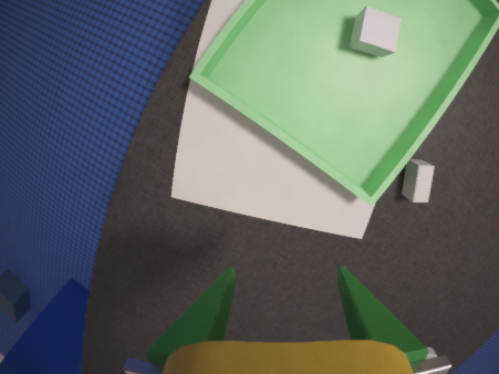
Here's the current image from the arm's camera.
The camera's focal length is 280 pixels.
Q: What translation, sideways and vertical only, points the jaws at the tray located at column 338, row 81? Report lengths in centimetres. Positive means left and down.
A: [-5.5, -11.0]
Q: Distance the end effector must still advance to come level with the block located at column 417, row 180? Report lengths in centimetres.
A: 15.2
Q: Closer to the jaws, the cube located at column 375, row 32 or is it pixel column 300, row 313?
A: cube located at column 375, row 32
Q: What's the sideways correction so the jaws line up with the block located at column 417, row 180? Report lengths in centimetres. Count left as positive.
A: -14.5
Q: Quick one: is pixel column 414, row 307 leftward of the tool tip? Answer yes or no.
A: no
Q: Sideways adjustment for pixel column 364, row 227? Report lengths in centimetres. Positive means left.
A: -9.7
